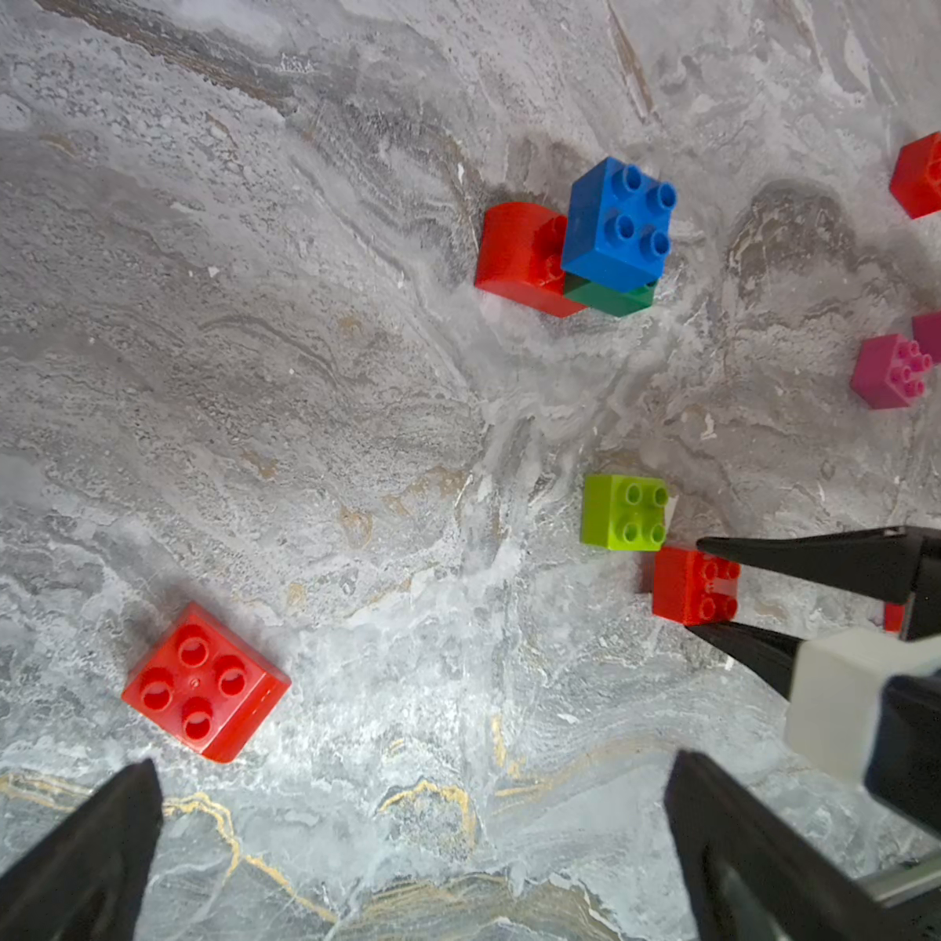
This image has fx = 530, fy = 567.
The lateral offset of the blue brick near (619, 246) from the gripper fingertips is 7.0cm to the right.
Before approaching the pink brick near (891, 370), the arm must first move 27.9cm to the right and 0.3cm up.
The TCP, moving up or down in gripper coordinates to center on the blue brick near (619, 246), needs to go 7.3cm up.
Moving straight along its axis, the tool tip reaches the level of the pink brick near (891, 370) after 23.9cm.
